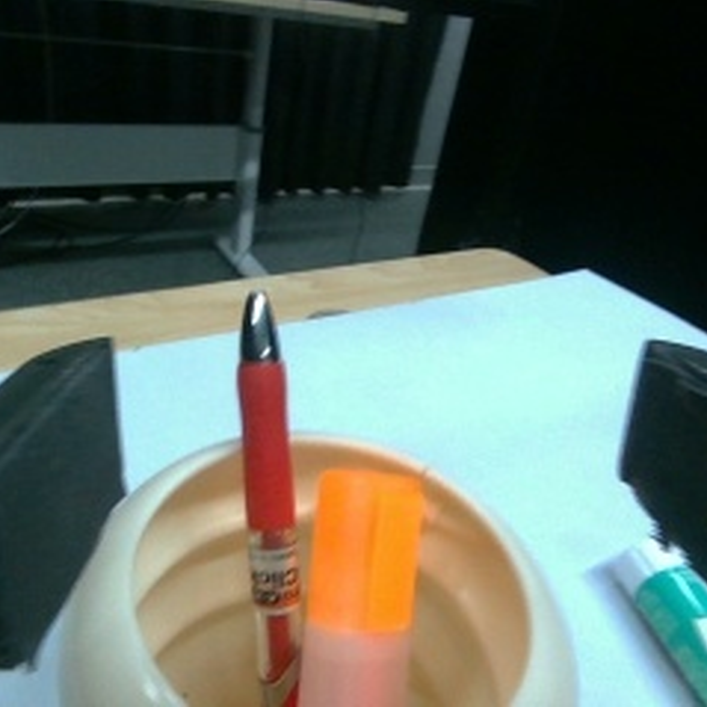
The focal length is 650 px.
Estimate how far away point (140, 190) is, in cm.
214.9
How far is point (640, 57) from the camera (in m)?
1.04
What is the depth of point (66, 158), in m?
1.57
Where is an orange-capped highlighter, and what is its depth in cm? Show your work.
Position in the image: (368, 522)
Edges: (308, 585), (411, 595)
Apparent size = √((411 − 308)² + (595 − 585)²) = 103 px
Actual size ≈ 2.3 cm
Depth = focal length × actual size / apparent size = 650 × 2.3 / 103 = 14.5 cm
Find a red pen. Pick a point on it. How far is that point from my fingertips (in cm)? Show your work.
Where the fingertips would meet: pixel (367, 395), depth ≈ 11.4 cm
Red pen: pixel (264, 377), depth ≈ 14.5 cm
Ahead = object depth − fingertip depth = 14.5 − 11.4 = 3.1 cm
Right of the fingertips ≈ -2.0 cm
Down from the fingertips ≈ -0.2 cm
Total distance = √(ahead² + right² + down²) = √(3.1² + (-2.0)² + (-0.2)²) = 3.7 cm
